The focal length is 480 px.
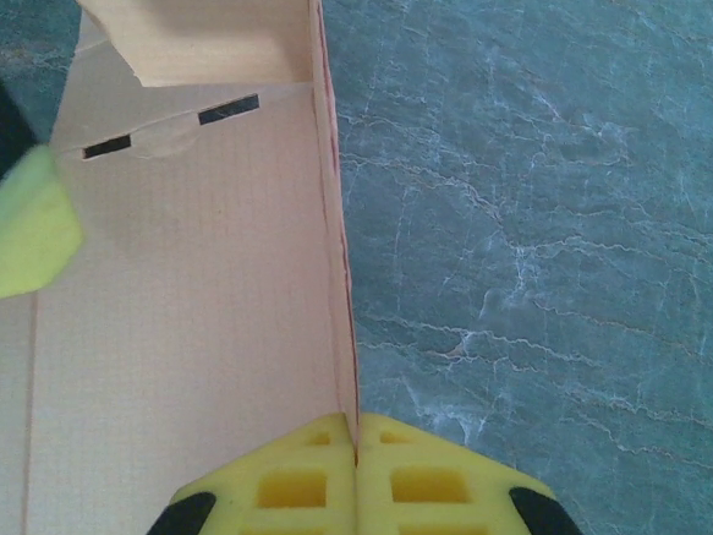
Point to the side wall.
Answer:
(334, 211)

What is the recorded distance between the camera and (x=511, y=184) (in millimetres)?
207

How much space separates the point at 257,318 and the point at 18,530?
0.086 metres

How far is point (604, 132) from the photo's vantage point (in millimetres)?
226

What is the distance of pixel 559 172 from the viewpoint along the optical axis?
0.214 metres

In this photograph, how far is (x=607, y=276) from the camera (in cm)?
20.7

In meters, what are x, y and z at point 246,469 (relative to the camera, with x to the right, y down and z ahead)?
(-0.016, 0.030, 0.071)

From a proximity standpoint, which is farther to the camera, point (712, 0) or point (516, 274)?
point (712, 0)

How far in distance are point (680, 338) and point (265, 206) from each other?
0.611 ft

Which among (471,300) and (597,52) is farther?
(597,52)

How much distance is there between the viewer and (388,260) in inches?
7.28

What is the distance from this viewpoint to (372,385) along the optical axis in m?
0.172

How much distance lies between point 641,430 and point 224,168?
191 mm

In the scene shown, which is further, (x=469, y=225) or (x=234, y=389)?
(x=469, y=225)

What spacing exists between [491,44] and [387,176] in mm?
91

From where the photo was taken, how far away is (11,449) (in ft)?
0.446

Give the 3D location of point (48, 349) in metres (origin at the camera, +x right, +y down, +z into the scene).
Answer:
(-0.092, 0.024, 0.142)

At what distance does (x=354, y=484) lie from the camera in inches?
2.62
